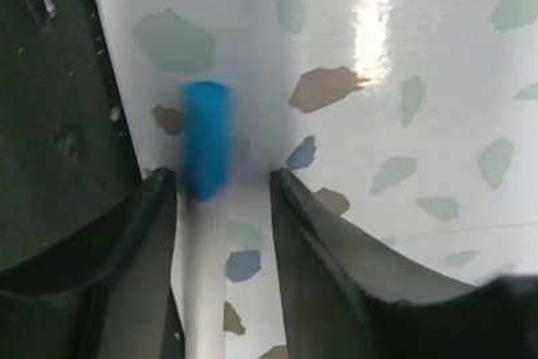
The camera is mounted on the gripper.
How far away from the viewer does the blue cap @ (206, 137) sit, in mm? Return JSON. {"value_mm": 138}
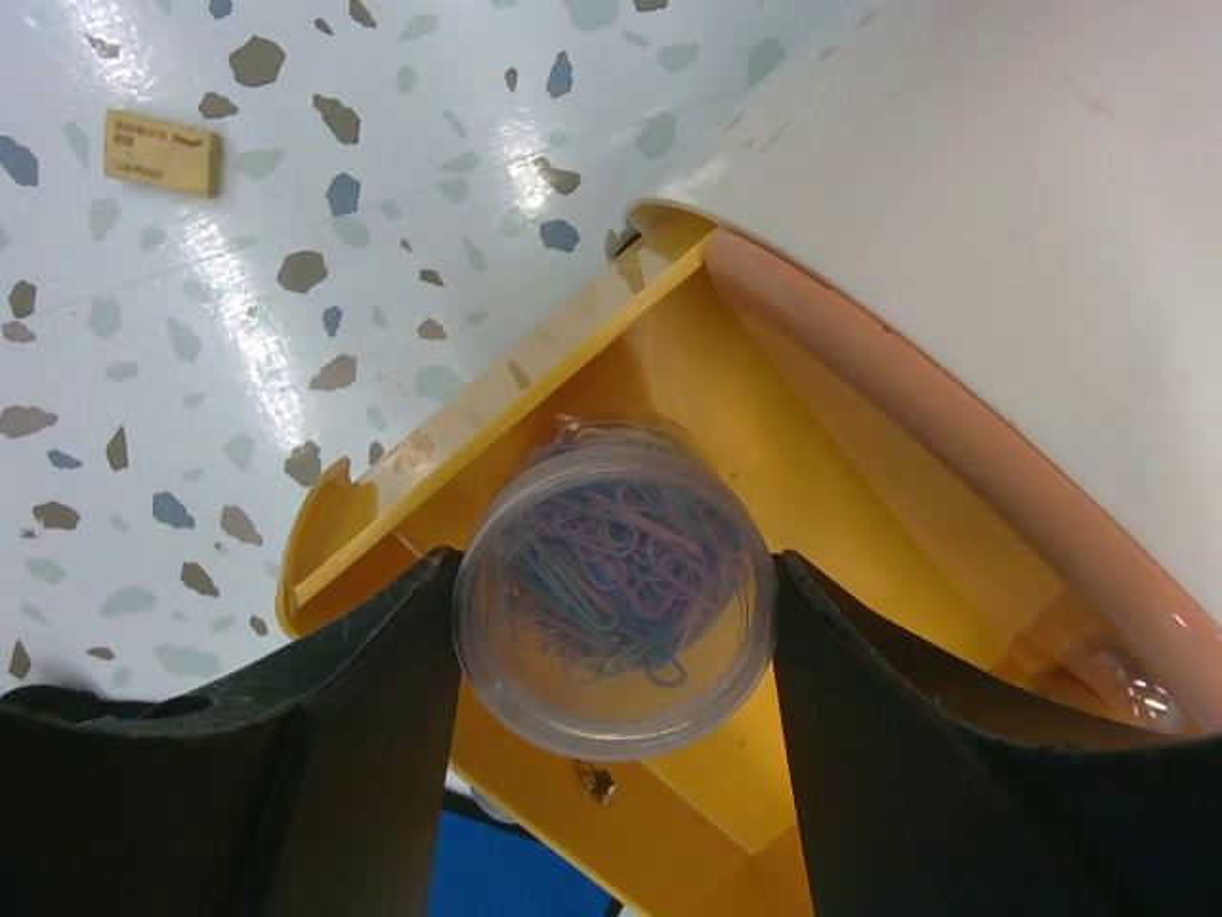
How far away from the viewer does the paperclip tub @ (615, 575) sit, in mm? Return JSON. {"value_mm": 134}
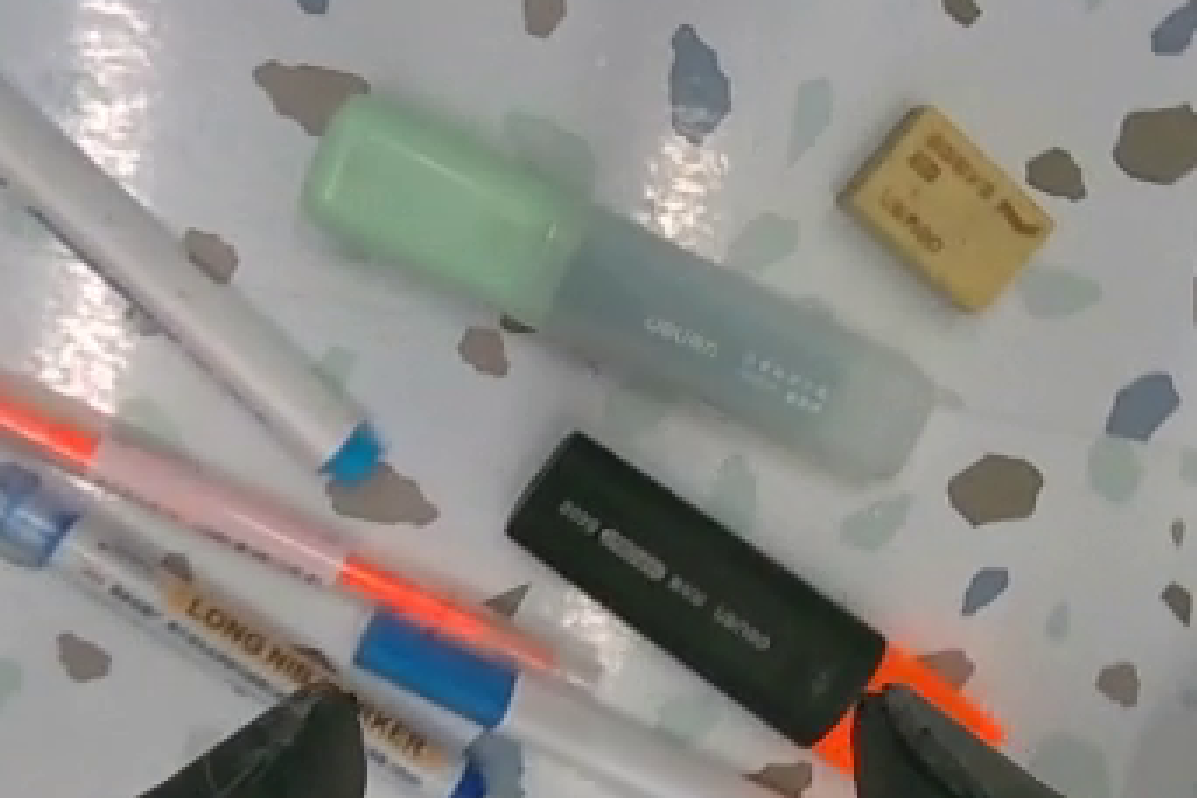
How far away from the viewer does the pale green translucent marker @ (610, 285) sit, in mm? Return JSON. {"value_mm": 235}
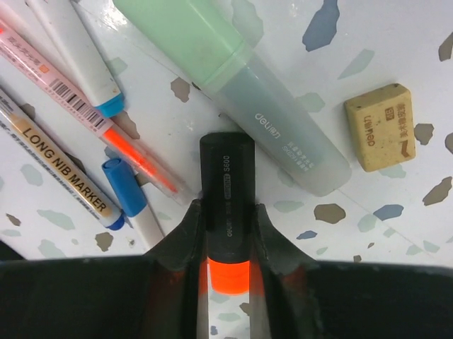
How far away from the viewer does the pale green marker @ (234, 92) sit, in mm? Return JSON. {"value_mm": 102}
